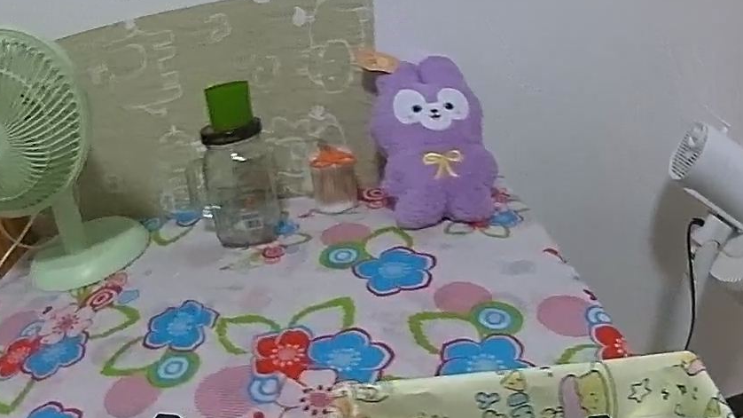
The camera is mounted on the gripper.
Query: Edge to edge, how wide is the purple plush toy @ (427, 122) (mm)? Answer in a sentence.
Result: To fit around the purple plush toy @ (427, 122), the fingers should spread 118 millimeters.
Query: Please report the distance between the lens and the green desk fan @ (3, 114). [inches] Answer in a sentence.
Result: In this image, the depth of the green desk fan @ (3, 114) is roughly 17 inches.
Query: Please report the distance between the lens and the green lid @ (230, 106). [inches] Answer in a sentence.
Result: The depth of the green lid @ (230, 106) is 22 inches.
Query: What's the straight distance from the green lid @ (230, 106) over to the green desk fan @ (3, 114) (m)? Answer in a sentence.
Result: The 3D distance between the green lid @ (230, 106) and the green desk fan @ (3, 114) comes to 0.25 meters.
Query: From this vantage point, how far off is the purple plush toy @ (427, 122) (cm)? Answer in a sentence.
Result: The purple plush toy @ (427, 122) has a depth from the camera of 62 centimeters.
